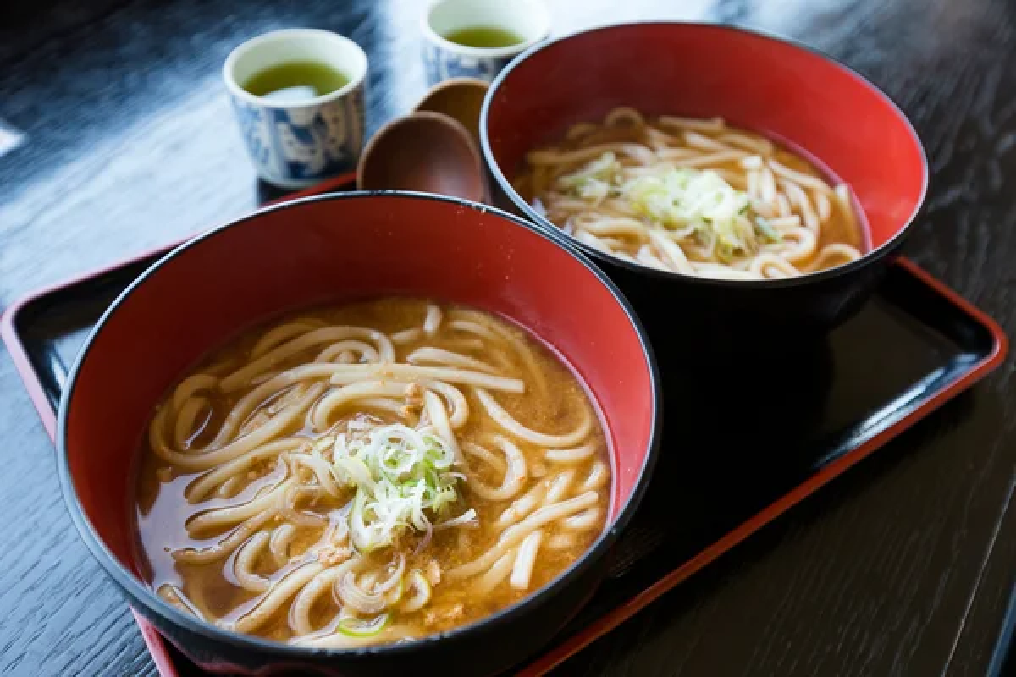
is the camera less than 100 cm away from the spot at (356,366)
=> yes
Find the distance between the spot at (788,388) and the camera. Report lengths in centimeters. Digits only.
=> 57.7
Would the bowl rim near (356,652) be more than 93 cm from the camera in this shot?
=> no
